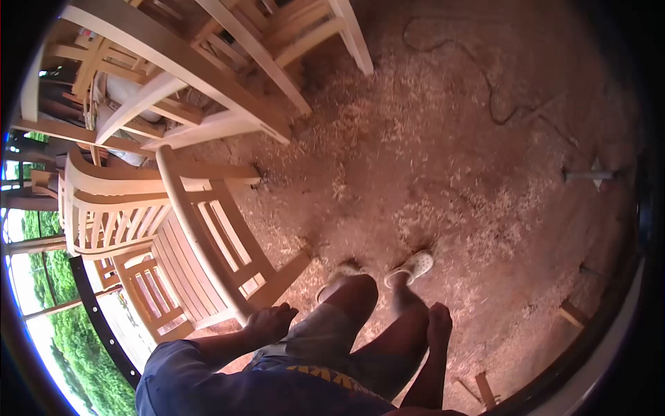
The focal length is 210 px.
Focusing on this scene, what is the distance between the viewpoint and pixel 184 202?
47.3cm

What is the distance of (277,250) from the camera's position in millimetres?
1119

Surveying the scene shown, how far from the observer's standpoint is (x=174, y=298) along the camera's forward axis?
848 mm

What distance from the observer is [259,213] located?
112.4 centimetres

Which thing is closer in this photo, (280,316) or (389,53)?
(280,316)

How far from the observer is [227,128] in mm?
828

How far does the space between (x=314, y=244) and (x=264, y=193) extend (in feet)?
1.237

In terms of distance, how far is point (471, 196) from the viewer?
0.868 m

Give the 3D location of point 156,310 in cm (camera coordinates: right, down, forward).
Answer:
(-87.0, 55.5, 70.6)

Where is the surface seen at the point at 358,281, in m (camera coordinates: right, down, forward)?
(0.085, 0.217, 0.543)

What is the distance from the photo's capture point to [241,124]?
0.804 metres

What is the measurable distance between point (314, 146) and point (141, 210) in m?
0.841

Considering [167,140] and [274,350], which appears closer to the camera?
[274,350]

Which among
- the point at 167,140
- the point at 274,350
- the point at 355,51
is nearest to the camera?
the point at 274,350

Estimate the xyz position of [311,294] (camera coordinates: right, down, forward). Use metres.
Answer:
(-0.085, 0.503, 1.082)

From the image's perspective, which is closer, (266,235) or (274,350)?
(274,350)

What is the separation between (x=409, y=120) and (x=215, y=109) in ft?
3.708

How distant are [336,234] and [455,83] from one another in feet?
3.289

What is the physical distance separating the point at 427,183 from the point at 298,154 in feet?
2.121

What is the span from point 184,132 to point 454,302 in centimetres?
169.5

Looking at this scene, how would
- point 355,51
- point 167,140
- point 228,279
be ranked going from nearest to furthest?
point 228,279 → point 355,51 → point 167,140

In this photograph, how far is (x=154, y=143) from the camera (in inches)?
36.01

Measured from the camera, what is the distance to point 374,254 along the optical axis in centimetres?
100.3
